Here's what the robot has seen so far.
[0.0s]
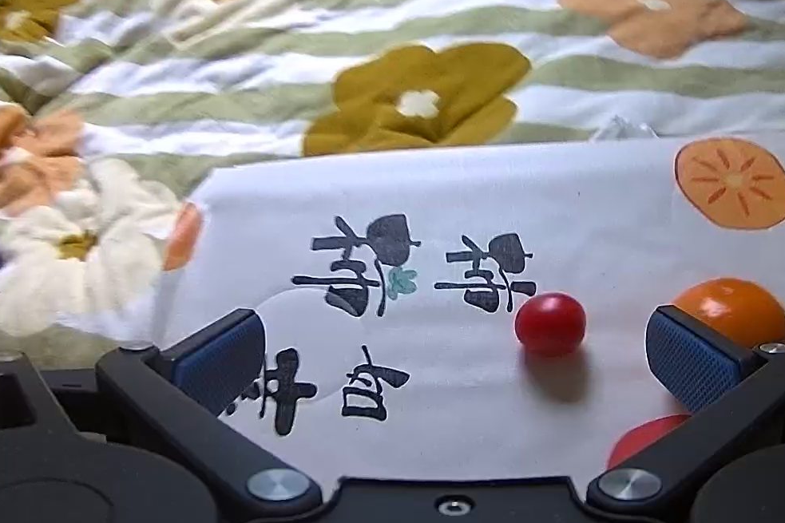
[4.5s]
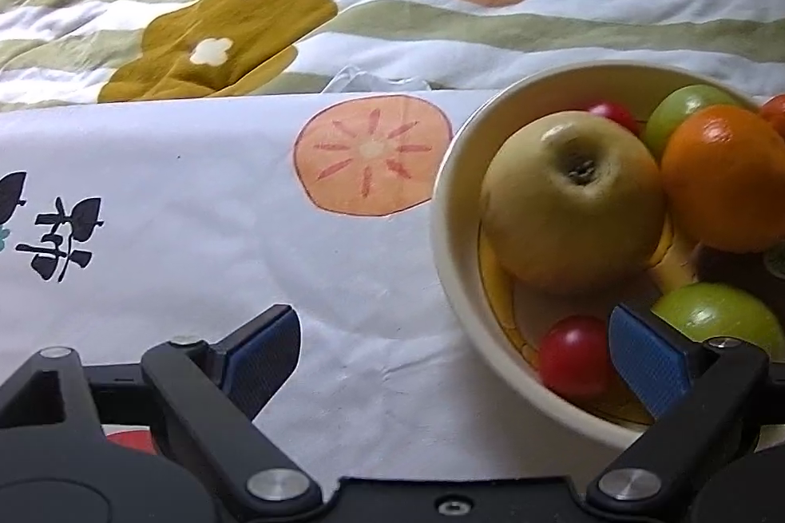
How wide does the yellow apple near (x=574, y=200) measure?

~70 mm.

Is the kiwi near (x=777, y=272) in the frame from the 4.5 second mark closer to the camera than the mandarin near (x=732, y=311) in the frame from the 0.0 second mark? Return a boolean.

True

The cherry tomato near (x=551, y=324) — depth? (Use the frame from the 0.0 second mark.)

~266 mm.

